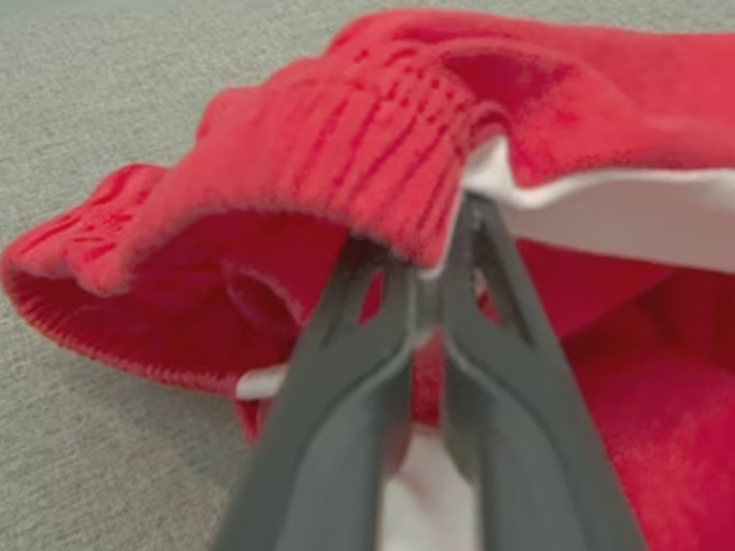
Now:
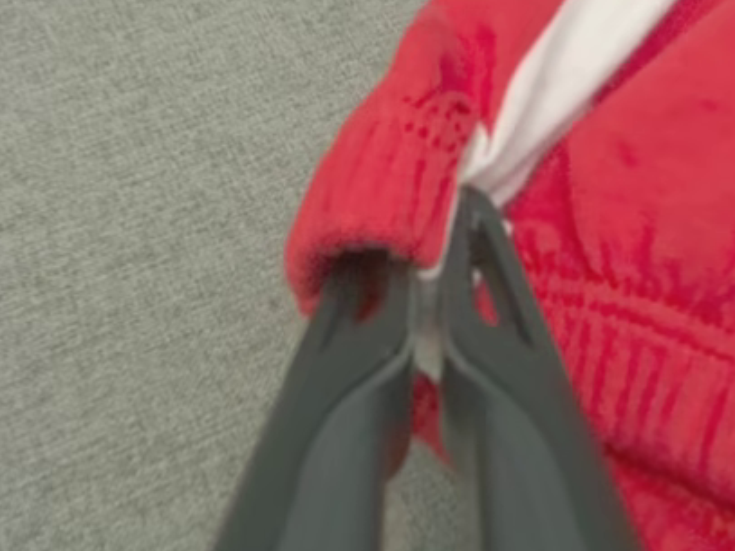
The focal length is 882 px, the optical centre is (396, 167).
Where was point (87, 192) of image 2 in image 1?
out of view
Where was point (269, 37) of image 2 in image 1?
out of view
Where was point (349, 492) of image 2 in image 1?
on the gripper
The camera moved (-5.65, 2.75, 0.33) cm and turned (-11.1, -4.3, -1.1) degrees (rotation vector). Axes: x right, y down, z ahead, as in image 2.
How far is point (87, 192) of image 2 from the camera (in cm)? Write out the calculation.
Match in image 1: out of view, so can't triangulate
Depth ≈ 18.3 cm
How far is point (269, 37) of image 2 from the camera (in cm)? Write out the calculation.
Match in image 1: out of view, so can't triangulate
Depth ≈ 20.8 cm
